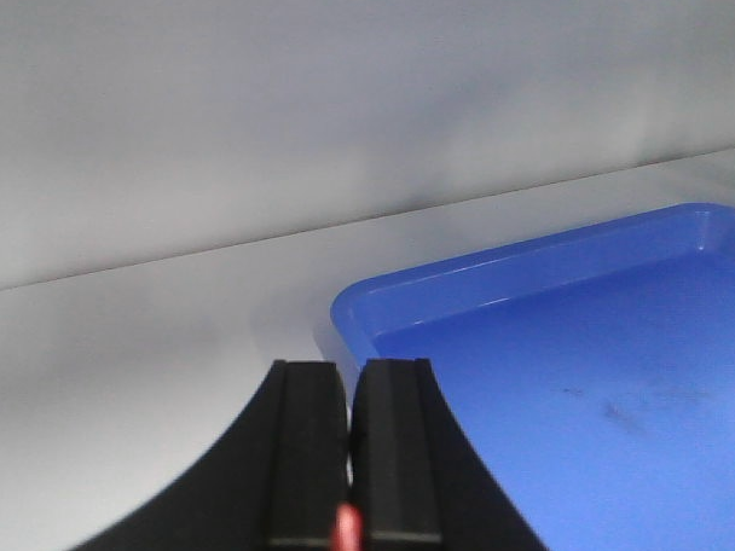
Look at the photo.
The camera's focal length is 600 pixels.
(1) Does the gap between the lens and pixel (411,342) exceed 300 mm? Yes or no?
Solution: yes
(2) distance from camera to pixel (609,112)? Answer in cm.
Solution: 57.6 cm
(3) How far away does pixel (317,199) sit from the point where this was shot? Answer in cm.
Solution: 51.2 cm
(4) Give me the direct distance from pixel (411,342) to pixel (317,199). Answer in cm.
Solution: 18.8 cm
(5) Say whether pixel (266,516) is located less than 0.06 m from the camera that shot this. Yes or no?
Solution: no
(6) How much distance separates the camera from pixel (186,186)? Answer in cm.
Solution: 46.6 cm
